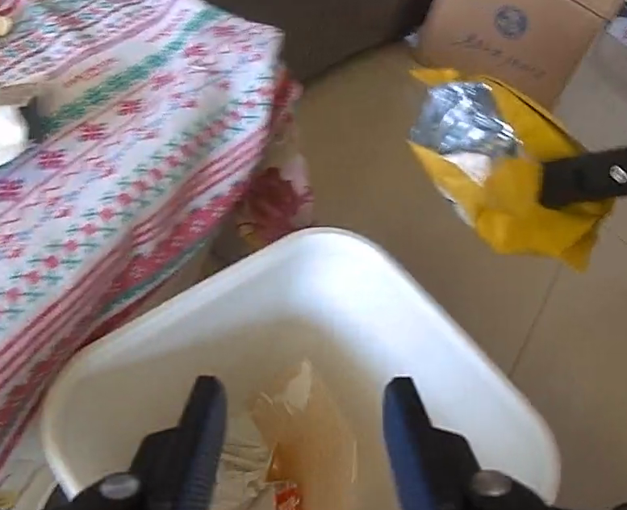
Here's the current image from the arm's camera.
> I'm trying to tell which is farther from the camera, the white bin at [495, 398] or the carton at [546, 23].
I think the carton.
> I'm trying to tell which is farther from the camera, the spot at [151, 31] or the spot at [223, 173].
I think the spot at [151, 31].
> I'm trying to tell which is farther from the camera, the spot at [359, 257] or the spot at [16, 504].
I think the spot at [359, 257].
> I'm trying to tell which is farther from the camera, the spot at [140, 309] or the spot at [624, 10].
I think the spot at [624, 10].
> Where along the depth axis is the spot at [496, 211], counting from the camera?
0.191m or so.
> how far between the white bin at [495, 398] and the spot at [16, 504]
I get 0.275m.
